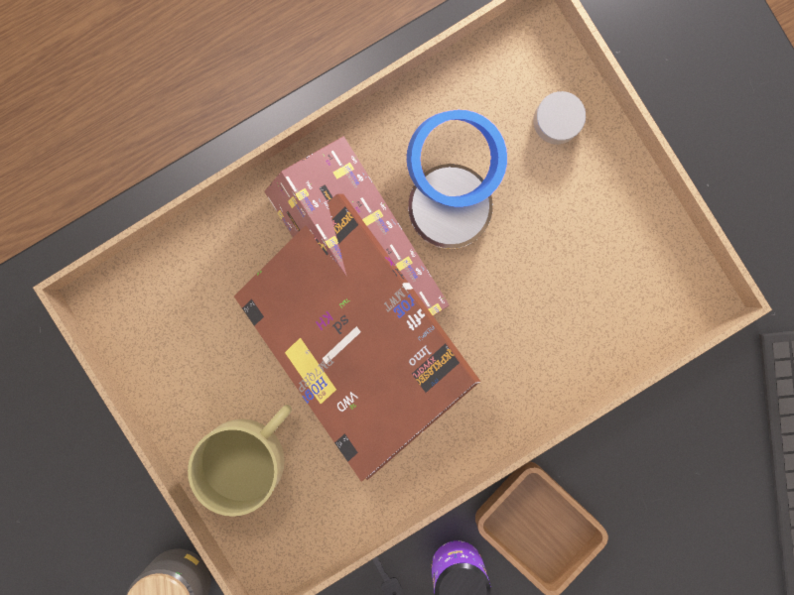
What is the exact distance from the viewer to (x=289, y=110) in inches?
59.86

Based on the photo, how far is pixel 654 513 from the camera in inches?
59.89

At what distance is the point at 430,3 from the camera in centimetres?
228.6

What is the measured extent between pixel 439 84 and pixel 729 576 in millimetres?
586

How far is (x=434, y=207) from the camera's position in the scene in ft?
4.865

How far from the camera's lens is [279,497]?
4.981ft

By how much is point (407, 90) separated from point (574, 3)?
19.3 cm

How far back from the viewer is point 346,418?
142.5 centimetres

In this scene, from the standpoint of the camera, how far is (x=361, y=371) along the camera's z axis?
141.6 centimetres

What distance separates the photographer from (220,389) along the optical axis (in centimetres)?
151.8

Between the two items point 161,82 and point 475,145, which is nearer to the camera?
point 475,145

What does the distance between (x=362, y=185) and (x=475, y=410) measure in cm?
26.2

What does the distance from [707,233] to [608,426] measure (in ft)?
0.725

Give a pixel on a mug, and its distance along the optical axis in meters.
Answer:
[237,465], 1.514 meters

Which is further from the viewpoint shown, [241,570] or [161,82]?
[161,82]

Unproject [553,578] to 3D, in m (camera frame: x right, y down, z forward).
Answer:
(0.160, 0.288, 1.518)

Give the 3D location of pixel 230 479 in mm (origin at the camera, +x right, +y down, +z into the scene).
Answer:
(-170, 186, 1514)
